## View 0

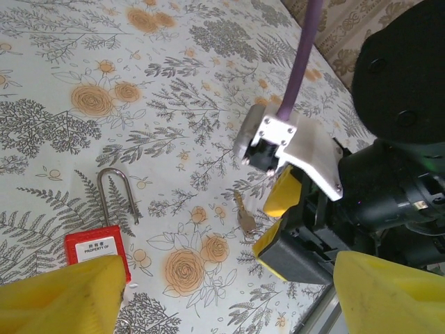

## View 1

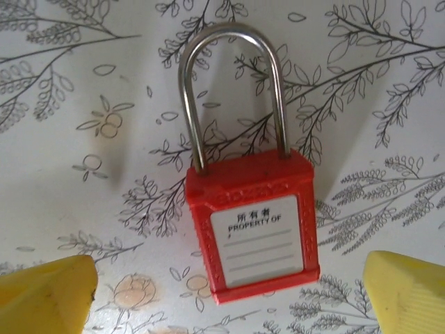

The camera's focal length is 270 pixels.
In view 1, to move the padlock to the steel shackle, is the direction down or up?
up
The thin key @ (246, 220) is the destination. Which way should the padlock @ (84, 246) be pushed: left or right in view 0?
right
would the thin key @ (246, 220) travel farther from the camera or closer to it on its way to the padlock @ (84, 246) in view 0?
closer
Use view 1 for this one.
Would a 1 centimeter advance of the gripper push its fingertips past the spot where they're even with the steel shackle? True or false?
false
